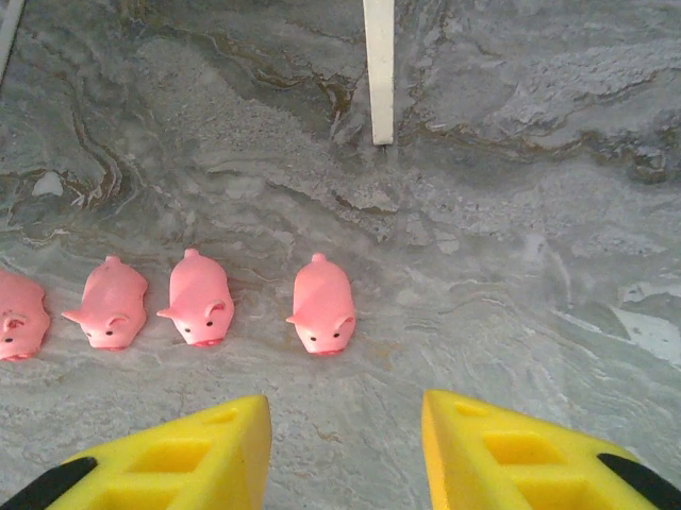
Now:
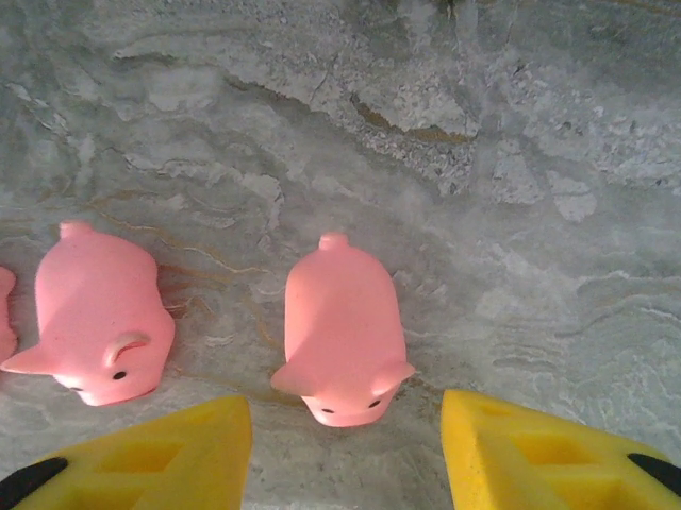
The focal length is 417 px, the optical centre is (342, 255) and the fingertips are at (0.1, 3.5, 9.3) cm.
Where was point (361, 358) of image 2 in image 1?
[330, 310]
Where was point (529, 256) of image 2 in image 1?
[424, 272]
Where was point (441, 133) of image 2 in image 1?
[378, 210]
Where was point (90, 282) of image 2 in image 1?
[199, 277]
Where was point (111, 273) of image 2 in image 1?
[209, 273]
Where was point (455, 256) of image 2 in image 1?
[385, 272]
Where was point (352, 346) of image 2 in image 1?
[326, 305]
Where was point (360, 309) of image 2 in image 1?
[330, 288]
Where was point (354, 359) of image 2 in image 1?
[327, 311]
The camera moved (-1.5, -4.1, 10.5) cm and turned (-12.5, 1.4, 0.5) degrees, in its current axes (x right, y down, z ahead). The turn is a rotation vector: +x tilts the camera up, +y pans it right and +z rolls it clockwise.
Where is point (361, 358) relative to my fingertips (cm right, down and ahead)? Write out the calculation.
Match in image 1: (330, 310)
Lens distortion: small
Without the rotation = (330, 310) rotated by (12.5, -1.4, -0.5) degrees = (320, 219)
Shift in y = 219 − 358 = -139 px
Pixels from centre = 219 − 255 = -36 px
Depth = (focal length × move down − pixels from centre × move ahead) / shift = (417 × (-4.1) − (-36) × 10.5) / (-139) = (-1709.7 − (-378)) / (-139) = -1331.7 / (-139) = 9.6 cm
Right of the camera = (x − centre x) × depth / focal length = (361 − 342) × 9.6 / 417 = 0.4 cm
Down from the camera = (y − centre y) × depth / focal length = (358 − 255) × 9.6 / 417 = 2.4 cm
Offset = (right, down, depth) − fingertips = (0.4, 2.4, 9.6) − (0.1, 3.5, 9.3) = (0.3, -1.1, 0.3) cm
Would closing now pinch that exact spot? maybe
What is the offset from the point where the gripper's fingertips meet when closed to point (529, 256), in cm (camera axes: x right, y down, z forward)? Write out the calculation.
Match in image 1: (424, 272)
Lens distortion: small
Without the rotation = (424, 272) rotated by (12.5, -1.4, -0.5) degrees = (414, 180)
Shift in x = 414 − 529 = -115 px
Pixels from centre = 414 − 342 = 72 px
Depth = (focal length × move right − pixels from centre × move ahead) / shift = (417 × (-1.5) − 72 × 10.5) / (-115) = (-625.5 − 756) / (-115) = -1381.5 / (-115) = 12.0 cm
Right of the camera = (x − centre x) × depth / focal length = (529 − 342) × 12.0 / 417 = 5.4 cm
Down from the camera = (y − centre y) × depth / focal length = (256 − 255) × 12.0 / 417 = 0.0 cm
Offset = (right, down, depth) − fingertips = (5.4, 0.0, 12.0) − (0.1, 3.5, 9.3) = (5.3, -3.5, 2.7) cm
Would closing now pinch that exact spot? no
